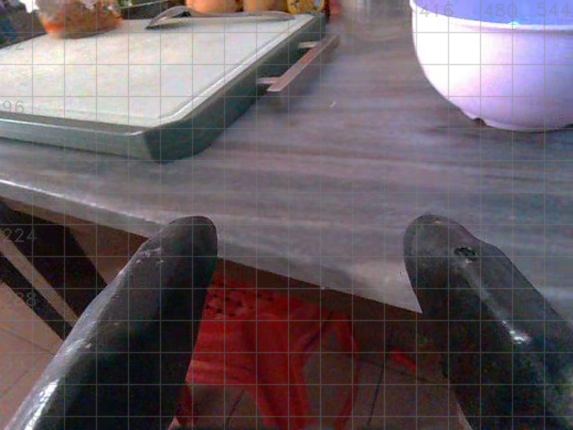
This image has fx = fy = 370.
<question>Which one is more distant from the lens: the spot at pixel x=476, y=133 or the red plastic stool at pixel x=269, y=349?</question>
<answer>red plastic stool at pixel x=269, y=349</answer>
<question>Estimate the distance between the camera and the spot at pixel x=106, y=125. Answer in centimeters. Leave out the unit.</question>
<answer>23.1</answer>
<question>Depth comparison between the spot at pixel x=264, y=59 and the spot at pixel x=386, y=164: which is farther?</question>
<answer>spot at pixel x=264, y=59</answer>
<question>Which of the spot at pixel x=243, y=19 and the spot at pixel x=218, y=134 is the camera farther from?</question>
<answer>spot at pixel x=243, y=19</answer>
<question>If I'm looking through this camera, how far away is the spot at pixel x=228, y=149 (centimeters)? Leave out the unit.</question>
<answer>23.1</answer>
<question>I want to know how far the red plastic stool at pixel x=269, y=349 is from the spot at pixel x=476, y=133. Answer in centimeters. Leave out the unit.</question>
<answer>35.3</answer>
